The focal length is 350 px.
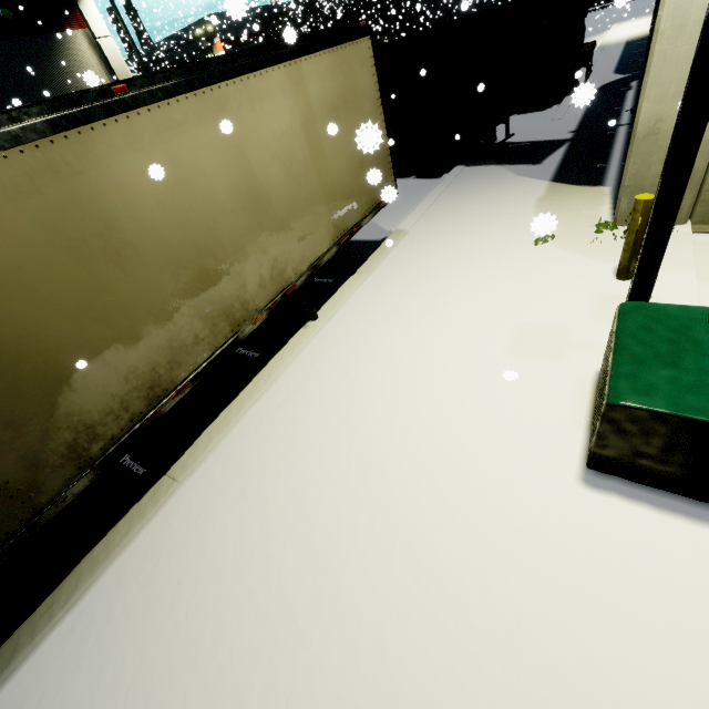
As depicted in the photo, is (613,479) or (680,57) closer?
(613,479)

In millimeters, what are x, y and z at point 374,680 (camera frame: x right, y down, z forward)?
(151, 2403, 2611)

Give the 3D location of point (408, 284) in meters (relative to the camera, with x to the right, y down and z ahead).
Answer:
(1.00, -1.31, 6.58)

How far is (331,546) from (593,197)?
8.14 m

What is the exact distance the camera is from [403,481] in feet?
12.1

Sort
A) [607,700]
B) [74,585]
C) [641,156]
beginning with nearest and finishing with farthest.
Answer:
1. [607,700]
2. [74,585]
3. [641,156]

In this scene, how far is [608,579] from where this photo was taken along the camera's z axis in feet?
8.83

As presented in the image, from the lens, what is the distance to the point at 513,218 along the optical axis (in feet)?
24.5

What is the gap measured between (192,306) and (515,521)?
4.04 meters

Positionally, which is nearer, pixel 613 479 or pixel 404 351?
pixel 613 479

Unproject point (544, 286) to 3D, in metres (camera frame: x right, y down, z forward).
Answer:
(2.96, -1.06, 5.52)

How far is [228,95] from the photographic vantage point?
4.09 meters

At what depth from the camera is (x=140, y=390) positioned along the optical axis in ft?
12.6

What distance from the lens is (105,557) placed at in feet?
12.7

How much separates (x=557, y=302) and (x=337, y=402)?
3494 millimetres

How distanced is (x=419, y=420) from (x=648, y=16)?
1481 inches

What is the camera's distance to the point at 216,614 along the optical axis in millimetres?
3215

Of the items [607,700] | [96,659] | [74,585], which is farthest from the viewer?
[74,585]

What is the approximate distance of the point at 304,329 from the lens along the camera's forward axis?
6.27 m

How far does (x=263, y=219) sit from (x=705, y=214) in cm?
699

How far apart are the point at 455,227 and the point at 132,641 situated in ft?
27.2

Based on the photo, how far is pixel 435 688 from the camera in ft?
8.19

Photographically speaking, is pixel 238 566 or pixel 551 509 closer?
pixel 551 509
